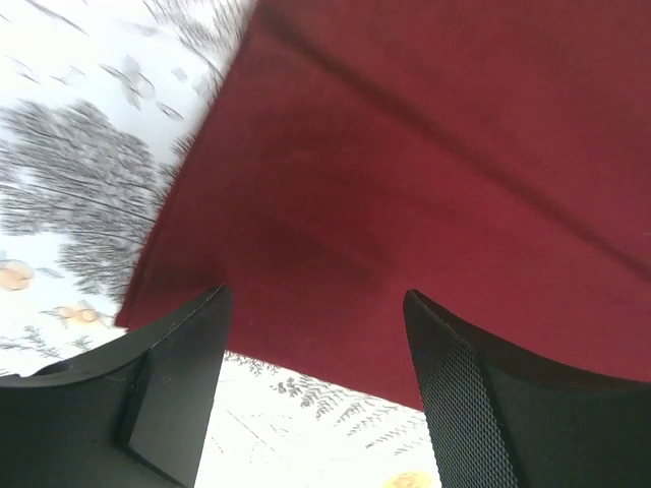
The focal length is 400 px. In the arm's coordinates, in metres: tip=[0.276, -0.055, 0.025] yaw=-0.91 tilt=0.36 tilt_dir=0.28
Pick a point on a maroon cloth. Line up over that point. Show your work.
Maroon cloth: at (449, 149)
Spot straight below the gripper: (309, 272)
Gap right in the picture ≈ 0.049 m
Gap up in the picture ≈ 0.050 m
Picture right, in the arm's axes = (cos(yaw), sin(yaw)) = (cos(-0.91), sin(-0.91)) = (0.614, -0.790)
Picture up, in the arm's axes = (-sin(yaw), cos(yaw)) = (0.790, 0.614)
Move = gap right × picture right + gap up × picture up = 0.049 × (0.614, -0.790) + 0.050 × (0.790, 0.614) = (0.070, -0.008) m
New position = tip + move = (0.276, -0.055) + (0.070, -0.008) = (0.346, -0.063) m
Length of the move = √(0.070² + (-0.008)²) = 0.070 m
Already lined up (within 0.02 m)? 0.070 ≥ 0.02, so no
